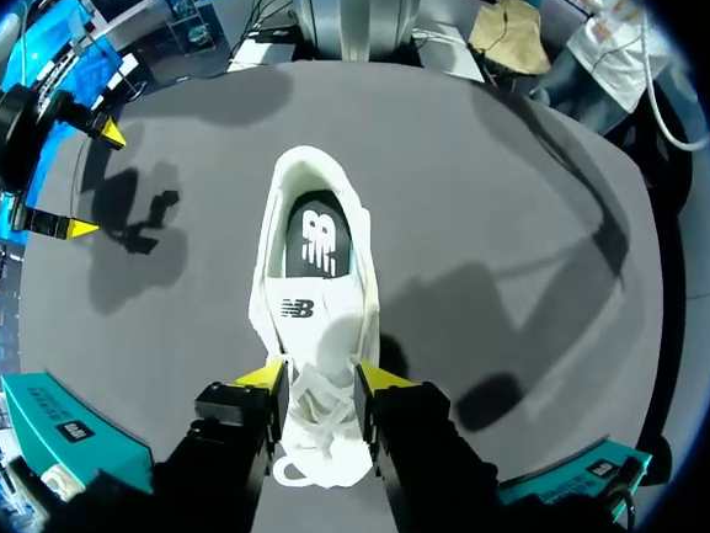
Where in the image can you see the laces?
(315, 412)

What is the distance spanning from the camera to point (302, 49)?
614 mm

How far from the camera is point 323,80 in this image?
0.31 m

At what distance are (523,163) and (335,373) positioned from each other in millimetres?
362

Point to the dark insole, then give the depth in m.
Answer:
[318, 238], 0.227 m

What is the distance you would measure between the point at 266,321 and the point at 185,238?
192mm

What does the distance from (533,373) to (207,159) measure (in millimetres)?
498

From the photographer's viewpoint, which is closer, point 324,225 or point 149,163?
point 324,225

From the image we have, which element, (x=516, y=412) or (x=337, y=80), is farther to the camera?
(x=337, y=80)

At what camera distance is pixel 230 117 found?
0.30 m

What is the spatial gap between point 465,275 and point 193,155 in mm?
377

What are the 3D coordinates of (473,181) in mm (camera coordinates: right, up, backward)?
(146, 103, -285)

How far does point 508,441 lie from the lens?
0.23 metres

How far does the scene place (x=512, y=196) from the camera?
0.28 metres

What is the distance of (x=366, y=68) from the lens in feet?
1.04

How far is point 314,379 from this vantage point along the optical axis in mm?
156

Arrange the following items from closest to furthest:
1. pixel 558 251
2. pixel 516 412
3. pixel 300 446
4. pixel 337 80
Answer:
pixel 300 446, pixel 516 412, pixel 558 251, pixel 337 80

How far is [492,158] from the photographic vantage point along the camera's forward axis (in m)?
0.29

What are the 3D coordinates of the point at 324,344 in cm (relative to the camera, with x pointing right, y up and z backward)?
(-1.9, -5.0, -16.1)
